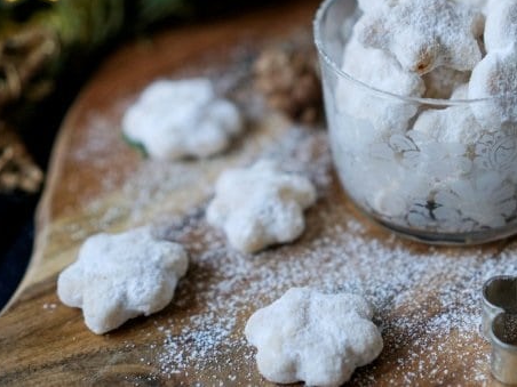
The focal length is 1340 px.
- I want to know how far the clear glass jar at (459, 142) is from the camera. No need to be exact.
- Roughly 39 centimetres from the viewpoint.
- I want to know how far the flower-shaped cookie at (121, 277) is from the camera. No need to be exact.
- Roughly 40 centimetres from the viewpoint.
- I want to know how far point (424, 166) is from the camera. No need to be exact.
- Roughly 40 centimetres from the viewpoint.
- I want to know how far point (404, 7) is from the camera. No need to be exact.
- Roughly 40 centimetres from the viewpoint.
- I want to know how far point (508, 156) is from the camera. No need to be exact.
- Roughly 40 centimetres from the viewpoint.
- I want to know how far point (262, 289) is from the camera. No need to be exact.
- Roughly 41 centimetres from the viewpoint.
